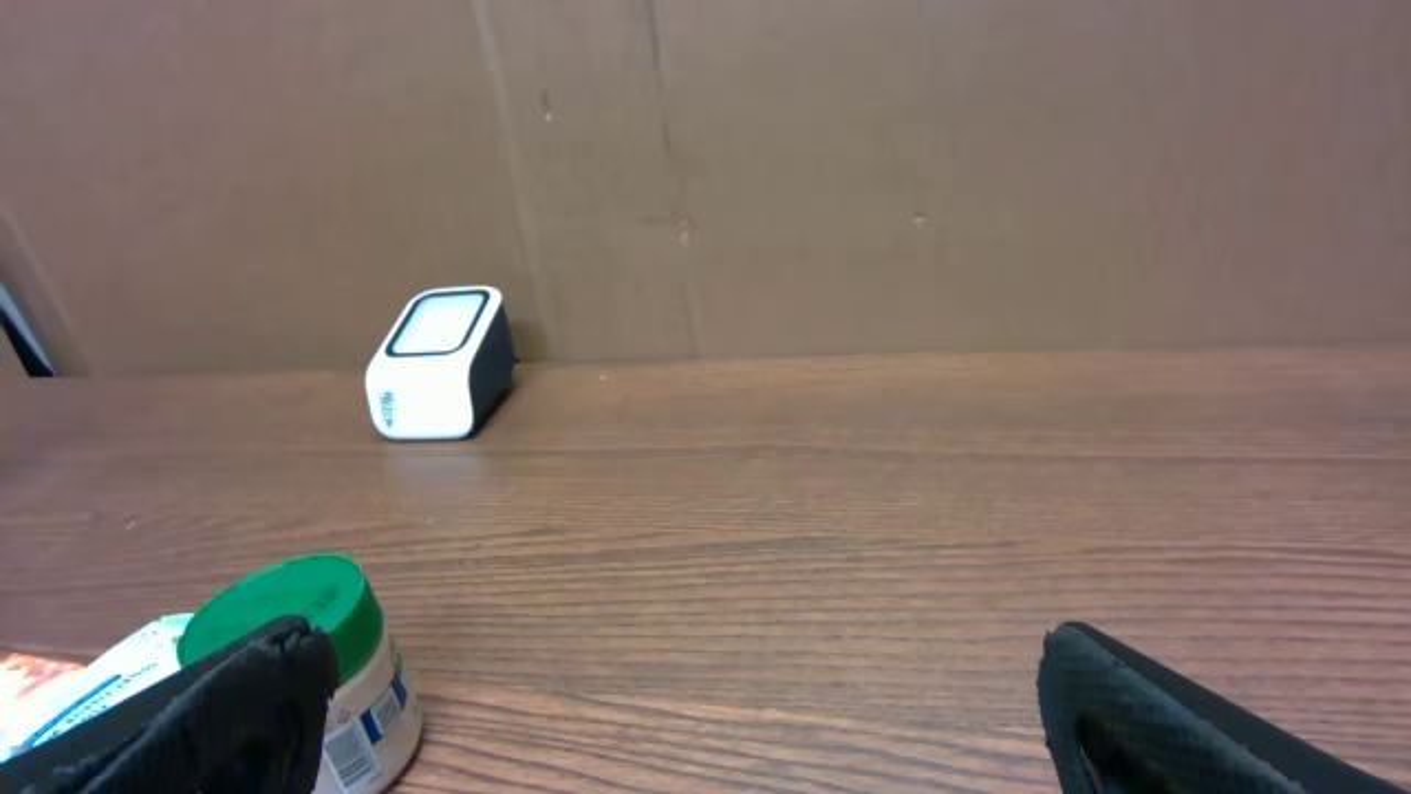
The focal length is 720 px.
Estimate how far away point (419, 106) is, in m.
0.612
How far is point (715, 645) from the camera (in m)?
0.340
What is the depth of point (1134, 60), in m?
0.487
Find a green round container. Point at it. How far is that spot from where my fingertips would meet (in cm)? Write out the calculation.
Where the fingertips would meet: pixel (697, 656), depth: about 9.5 cm
Green round container: pixel (316, 585), depth: about 27.8 cm
Forward = object depth - fingertip depth = 27.8 - 9.5 = 18.3 cm
Right of the fingertips: about -14.9 cm
Down from the fingertips: about 4.0 cm
Total distance = sqrt(forward^2 + right^2 + down^2) = sqrt(18.3^2 + (-14.9)^2 + 4.0^2) = 23.9 cm
